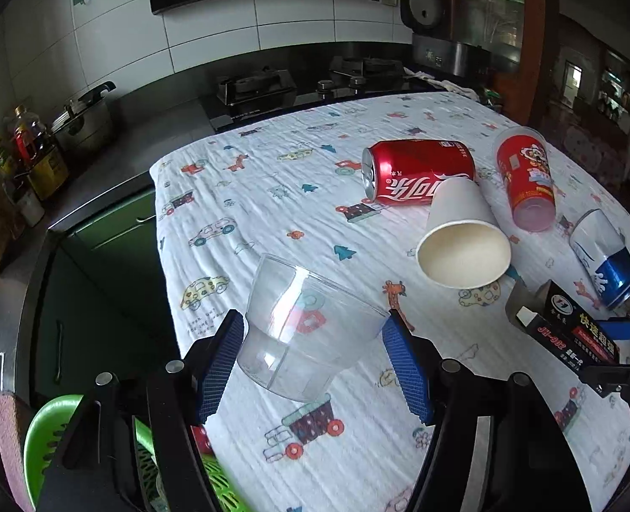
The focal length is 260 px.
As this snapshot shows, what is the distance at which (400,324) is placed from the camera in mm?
101

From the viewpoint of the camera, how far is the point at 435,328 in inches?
6.83

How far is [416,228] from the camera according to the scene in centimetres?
23.8

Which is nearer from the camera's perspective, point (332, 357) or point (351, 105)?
point (332, 357)

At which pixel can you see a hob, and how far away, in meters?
[252, 88], 0.589 meters

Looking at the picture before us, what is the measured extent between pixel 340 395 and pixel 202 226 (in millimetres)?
213

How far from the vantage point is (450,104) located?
0.502 meters

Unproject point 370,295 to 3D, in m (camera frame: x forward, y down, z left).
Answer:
(0.196, 0.031, -0.042)

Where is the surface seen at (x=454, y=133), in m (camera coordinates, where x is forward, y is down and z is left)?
(0.381, -0.216, -0.248)

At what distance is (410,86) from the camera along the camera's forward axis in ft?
2.187

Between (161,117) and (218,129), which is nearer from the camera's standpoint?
(218,129)

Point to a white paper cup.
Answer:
(464, 236)

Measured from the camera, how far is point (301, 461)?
123 millimetres

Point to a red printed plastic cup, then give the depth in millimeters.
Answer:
[525, 177], 202 millimeters

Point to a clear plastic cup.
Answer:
[303,334]

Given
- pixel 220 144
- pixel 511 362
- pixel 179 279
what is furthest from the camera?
pixel 220 144

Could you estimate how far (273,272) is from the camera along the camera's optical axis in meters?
0.095

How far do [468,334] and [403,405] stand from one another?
73 millimetres

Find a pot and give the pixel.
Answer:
(84, 119)

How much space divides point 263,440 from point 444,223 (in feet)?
0.602

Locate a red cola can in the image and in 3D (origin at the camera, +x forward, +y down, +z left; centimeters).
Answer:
[417, 172], at (21.5, -7.4, -9.3)

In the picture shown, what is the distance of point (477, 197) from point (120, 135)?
3.097ft

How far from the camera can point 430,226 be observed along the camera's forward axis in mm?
173
